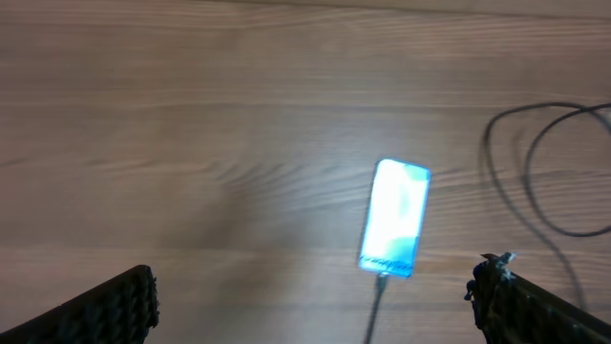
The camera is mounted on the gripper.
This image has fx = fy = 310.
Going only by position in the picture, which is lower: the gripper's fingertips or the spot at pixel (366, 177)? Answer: The gripper's fingertips.
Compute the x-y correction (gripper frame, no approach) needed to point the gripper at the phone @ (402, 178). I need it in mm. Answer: 137 millimeters to the right; 130 millimeters down.
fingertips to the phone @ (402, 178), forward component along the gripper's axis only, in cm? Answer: 32.5 centimeters.
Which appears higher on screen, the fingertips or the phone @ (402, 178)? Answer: The phone @ (402, 178).
